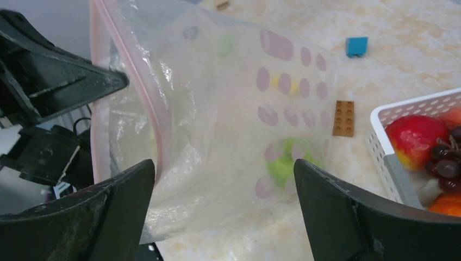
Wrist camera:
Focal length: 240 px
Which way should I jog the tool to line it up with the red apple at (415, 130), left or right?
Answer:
right
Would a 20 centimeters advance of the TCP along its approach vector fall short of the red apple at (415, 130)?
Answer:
no
